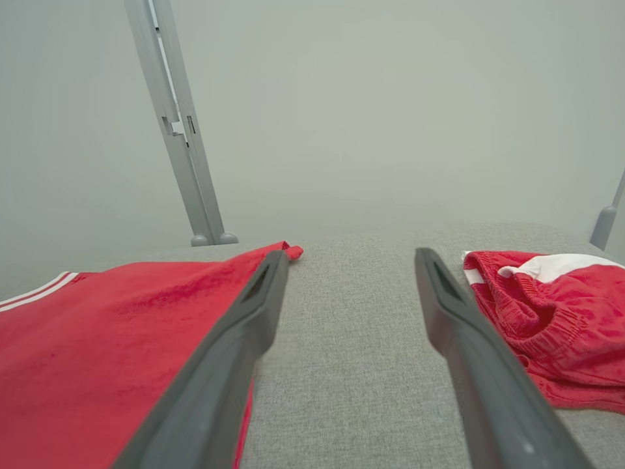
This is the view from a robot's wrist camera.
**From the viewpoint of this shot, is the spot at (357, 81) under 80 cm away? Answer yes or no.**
yes

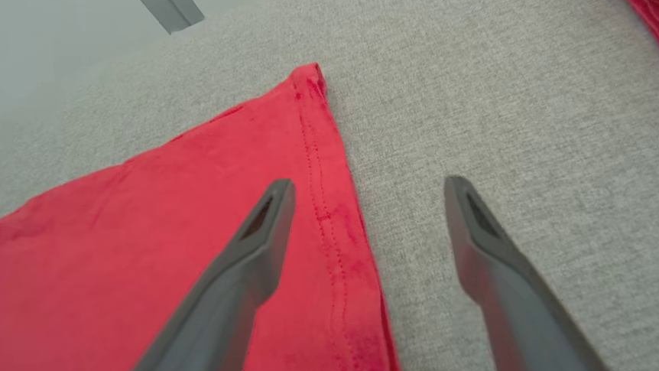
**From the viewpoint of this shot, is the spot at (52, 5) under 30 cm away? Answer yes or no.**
no

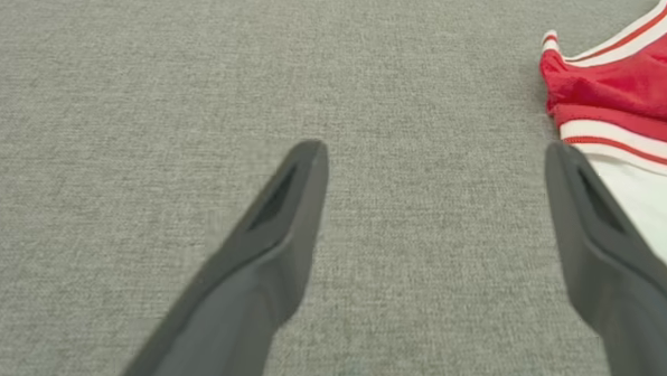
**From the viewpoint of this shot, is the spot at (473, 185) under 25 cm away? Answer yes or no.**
yes

